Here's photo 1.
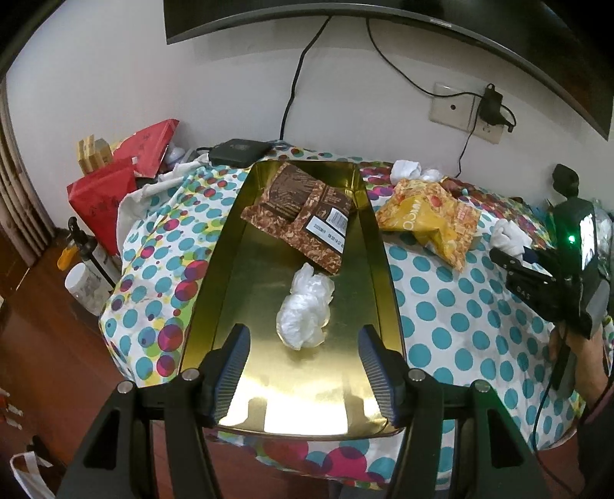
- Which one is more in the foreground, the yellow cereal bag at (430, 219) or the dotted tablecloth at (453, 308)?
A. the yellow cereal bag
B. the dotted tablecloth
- B. the dotted tablecloth
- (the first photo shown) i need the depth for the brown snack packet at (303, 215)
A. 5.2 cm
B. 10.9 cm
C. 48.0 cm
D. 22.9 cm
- D. 22.9 cm
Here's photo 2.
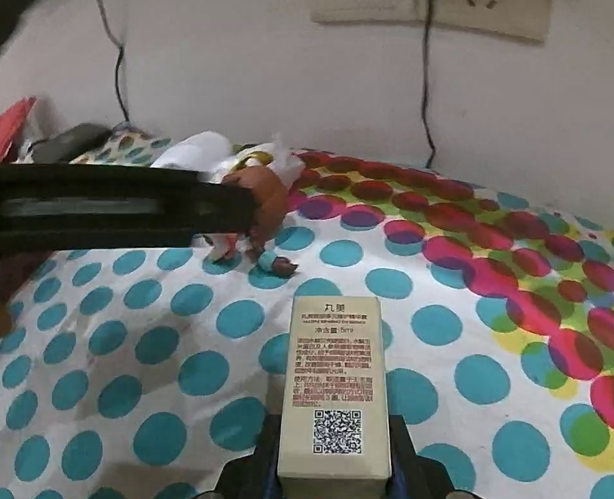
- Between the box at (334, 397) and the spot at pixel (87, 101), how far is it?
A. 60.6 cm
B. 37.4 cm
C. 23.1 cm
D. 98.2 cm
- A. 60.6 cm
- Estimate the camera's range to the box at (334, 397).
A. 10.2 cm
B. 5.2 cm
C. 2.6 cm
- A. 10.2 cm
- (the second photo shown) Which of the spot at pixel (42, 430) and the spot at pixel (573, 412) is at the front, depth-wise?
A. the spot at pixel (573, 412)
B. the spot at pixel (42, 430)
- A. the spot at pixel (573, 412)
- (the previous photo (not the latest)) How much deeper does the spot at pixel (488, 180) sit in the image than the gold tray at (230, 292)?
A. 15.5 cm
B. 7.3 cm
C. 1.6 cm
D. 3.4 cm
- A. 15.5 cm
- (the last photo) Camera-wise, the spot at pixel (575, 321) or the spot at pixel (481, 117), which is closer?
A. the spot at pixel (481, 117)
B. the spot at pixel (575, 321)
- B. the spot at pixel (575, 321)
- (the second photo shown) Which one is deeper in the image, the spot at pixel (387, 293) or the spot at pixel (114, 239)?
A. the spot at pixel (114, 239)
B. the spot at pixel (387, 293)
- B. the spot at pixel (387, 293)
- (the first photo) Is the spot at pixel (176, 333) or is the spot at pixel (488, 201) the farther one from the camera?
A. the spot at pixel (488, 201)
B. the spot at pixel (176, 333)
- A. the spot at pixel (488, 201)
